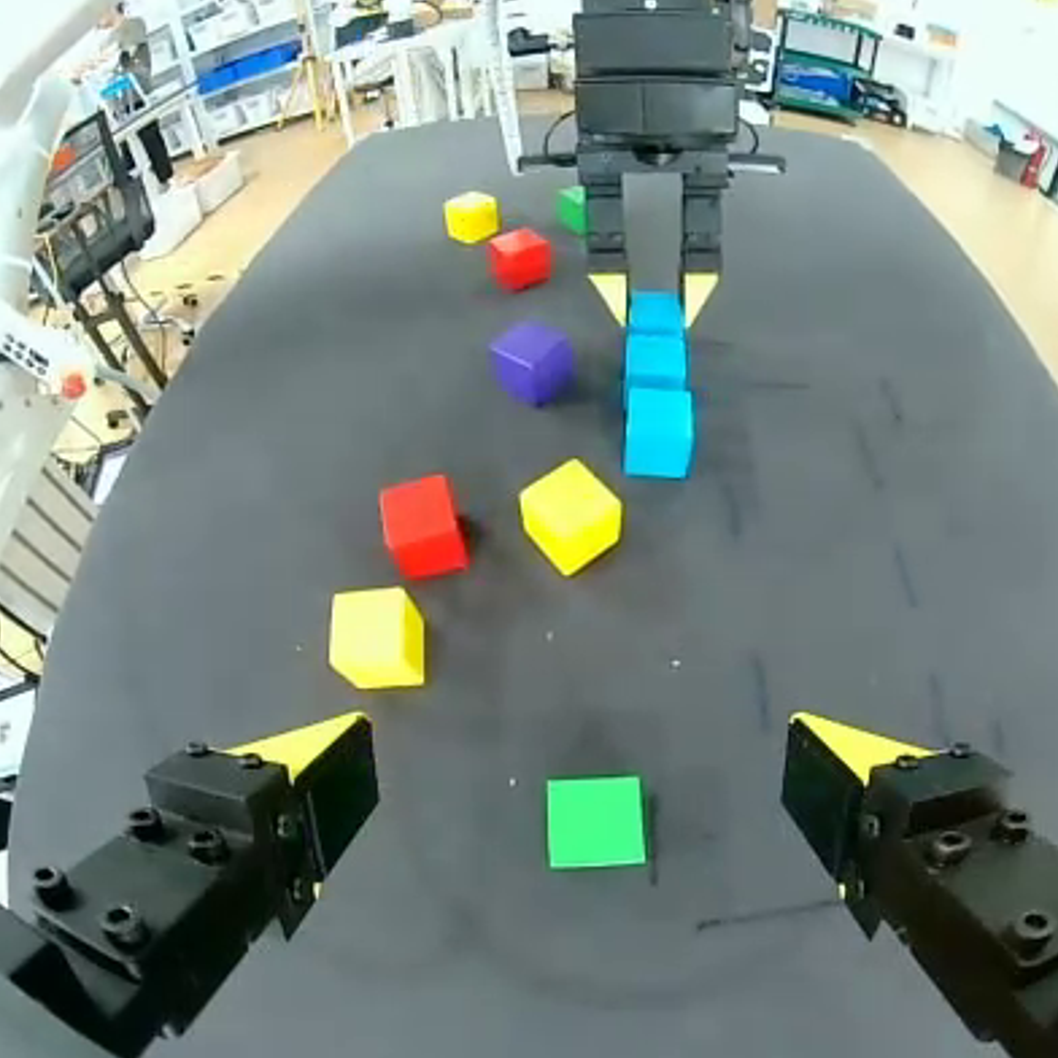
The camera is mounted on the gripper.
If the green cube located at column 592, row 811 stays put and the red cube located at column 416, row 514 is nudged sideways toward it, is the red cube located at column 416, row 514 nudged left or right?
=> right
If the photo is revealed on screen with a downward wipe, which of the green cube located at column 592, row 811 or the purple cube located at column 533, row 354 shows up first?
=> the purple cube
